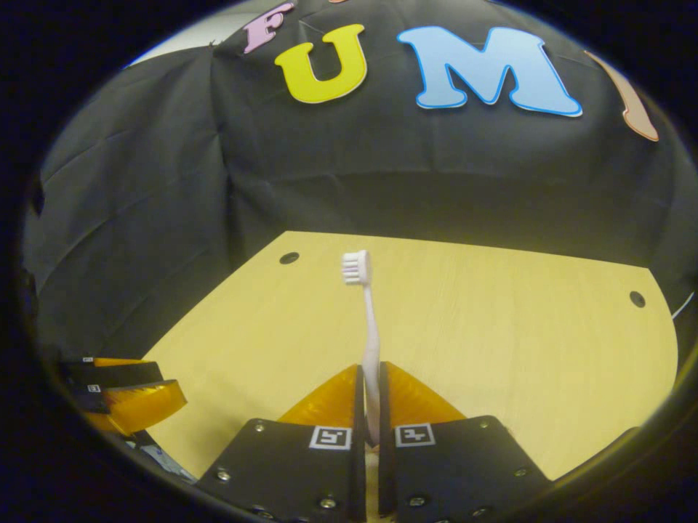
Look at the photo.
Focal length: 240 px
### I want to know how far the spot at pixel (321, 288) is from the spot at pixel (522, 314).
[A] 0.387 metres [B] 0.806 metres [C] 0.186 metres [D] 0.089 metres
A

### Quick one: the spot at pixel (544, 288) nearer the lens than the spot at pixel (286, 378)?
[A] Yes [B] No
B

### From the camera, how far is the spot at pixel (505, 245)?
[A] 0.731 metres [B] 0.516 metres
B

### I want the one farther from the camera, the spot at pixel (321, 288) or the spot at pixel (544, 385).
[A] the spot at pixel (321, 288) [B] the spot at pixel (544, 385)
A

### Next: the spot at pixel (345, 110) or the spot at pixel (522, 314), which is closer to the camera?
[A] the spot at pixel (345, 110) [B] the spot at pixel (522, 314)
B

